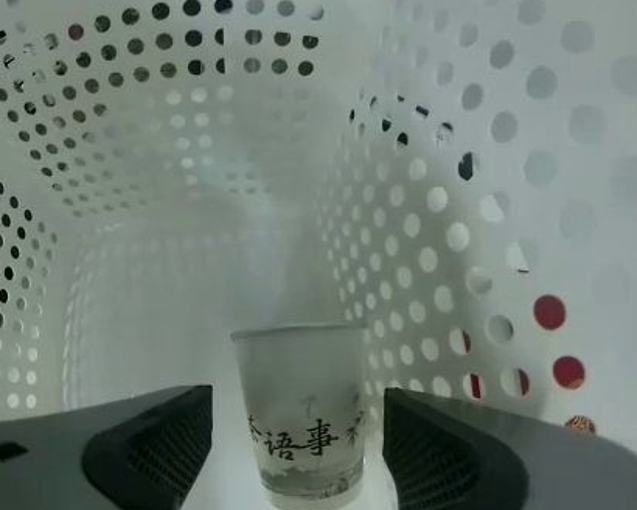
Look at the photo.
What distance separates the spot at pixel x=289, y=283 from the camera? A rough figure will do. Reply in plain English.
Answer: It's roughly 166 millimetres from the lens.
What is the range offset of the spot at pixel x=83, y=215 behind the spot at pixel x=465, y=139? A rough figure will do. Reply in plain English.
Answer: About 70 millimetres further away.
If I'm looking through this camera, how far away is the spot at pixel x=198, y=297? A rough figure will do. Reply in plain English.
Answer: The camera is 150 millimetres from the spot at pixel x=198, y=297.
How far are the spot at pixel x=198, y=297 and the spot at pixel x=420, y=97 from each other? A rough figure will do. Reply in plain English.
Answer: approx 171 millimetres
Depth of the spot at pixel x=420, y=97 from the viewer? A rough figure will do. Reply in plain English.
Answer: 84 millimetres.
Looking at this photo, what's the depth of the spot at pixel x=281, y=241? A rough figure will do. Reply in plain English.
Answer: Somewhere near 179 millimetres.
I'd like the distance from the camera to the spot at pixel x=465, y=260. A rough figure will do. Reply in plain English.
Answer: It's roughly 75 millimetres from the lens.
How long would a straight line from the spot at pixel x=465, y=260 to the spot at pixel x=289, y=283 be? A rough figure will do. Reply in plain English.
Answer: 118 millimetres
